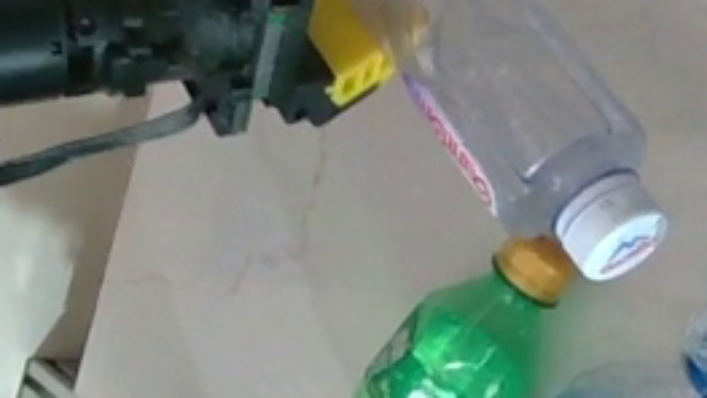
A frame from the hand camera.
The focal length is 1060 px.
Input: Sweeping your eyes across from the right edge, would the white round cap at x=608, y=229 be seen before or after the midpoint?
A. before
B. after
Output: A
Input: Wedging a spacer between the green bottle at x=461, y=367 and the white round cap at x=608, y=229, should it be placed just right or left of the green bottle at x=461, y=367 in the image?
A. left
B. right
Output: B
